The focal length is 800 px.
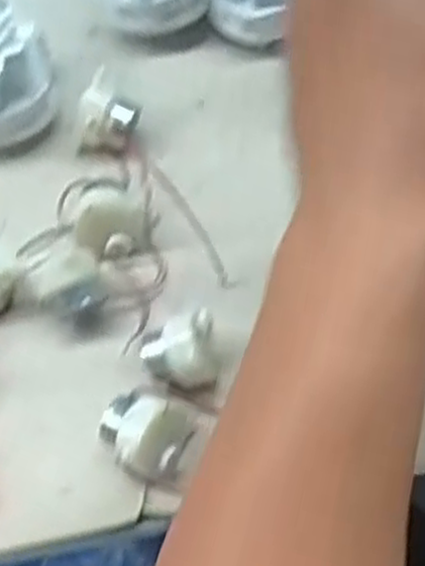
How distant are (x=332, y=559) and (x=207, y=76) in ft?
0.997

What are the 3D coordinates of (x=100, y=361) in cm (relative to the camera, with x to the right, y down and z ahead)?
(-5.1, 3.6, 37.0)

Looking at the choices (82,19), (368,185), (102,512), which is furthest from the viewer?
(82,19)

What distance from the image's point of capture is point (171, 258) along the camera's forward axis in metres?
0.395

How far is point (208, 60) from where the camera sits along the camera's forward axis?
1.512 ft

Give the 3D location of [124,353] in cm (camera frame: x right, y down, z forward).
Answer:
(-4.0, 3.3, 36.9)

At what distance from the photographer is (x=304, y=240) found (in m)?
0.226

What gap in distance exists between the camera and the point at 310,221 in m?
0.227

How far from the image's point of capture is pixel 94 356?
0.372 m

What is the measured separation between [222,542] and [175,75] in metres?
0.301

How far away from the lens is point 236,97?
0.440 m

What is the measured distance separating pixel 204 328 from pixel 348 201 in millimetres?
139

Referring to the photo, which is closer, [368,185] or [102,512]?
[368,185]

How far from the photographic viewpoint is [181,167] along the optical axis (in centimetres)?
42.7

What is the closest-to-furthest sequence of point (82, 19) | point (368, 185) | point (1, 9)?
1. point (368, 185)
2. point (1, 9)
3. point (82, 19)

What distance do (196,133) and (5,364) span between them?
154 mm

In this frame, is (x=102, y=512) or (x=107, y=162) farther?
(x=107, y=162)

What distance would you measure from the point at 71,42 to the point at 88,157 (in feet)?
0.272

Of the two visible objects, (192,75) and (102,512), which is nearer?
(102,512)

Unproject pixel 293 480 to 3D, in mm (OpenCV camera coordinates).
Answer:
(23, 56, 221)

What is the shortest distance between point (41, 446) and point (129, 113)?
0.173 metres

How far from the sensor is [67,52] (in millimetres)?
476

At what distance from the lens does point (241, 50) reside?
45.5 cm
